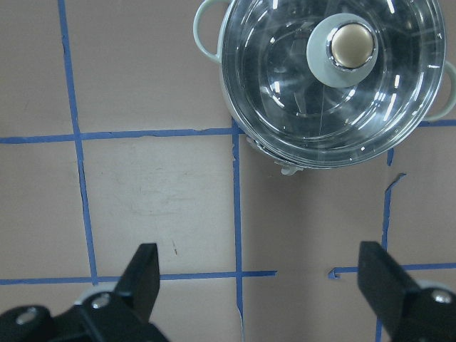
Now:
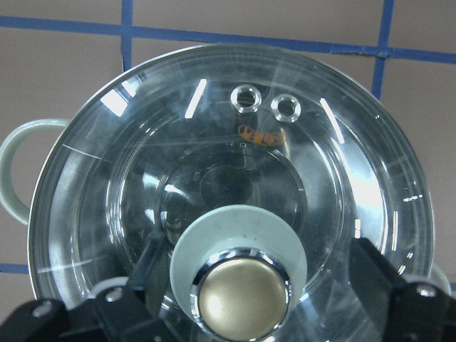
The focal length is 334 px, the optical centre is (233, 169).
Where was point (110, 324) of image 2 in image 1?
on the gripper
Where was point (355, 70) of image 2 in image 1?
out of view
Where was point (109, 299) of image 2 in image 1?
on the gripper
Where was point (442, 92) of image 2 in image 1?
out of view
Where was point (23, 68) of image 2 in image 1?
out of view
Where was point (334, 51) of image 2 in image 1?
out of view
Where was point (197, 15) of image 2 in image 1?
out of view
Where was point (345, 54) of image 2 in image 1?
out of view
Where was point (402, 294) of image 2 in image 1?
on the gripper
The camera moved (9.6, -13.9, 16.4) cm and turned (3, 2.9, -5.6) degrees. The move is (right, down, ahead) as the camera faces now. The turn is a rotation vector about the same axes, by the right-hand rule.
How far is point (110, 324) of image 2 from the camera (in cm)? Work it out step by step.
In image 1: it moves with the camera, so can't triangulate
Depth ≈ 8.7 cm
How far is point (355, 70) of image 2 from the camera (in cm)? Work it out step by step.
In image 1: out of view, so can't triangulate
Depth ≈ 31.9 cm
